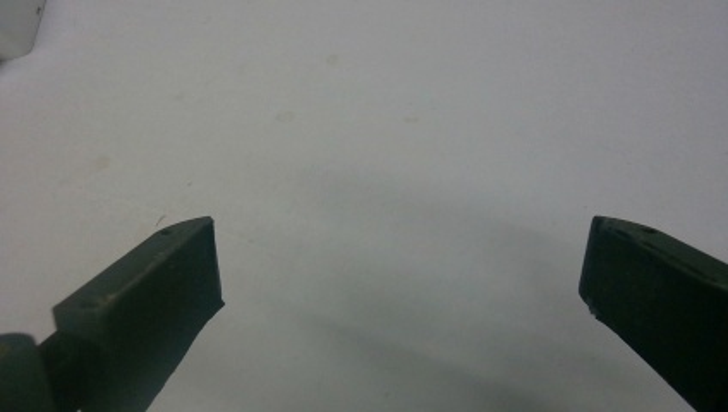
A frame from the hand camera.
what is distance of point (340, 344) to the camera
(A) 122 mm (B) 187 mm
(A) 122 mm
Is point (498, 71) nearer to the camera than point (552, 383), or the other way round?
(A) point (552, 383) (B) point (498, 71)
(A) point (552, 383)
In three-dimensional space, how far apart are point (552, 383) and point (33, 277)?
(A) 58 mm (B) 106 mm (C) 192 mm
(C) 192 mm
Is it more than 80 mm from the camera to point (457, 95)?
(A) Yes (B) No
(A) Yes
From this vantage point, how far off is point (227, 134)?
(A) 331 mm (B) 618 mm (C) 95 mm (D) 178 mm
(D) 178 mm
